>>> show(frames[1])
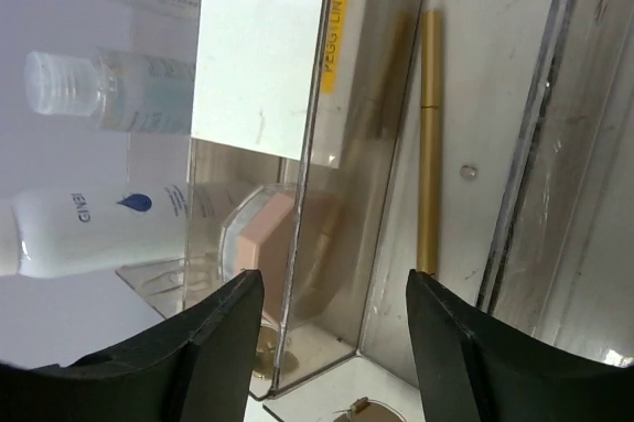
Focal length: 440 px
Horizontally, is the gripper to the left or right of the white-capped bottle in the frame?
right
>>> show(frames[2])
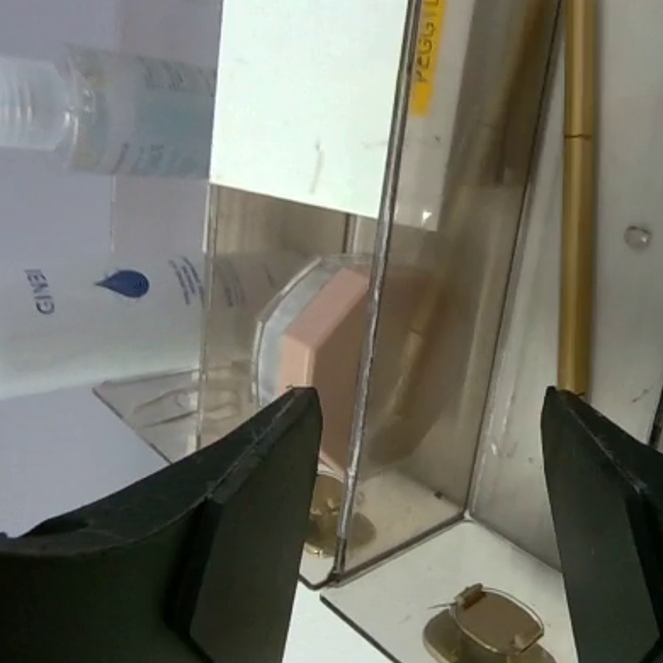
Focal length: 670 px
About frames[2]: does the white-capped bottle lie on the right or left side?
left
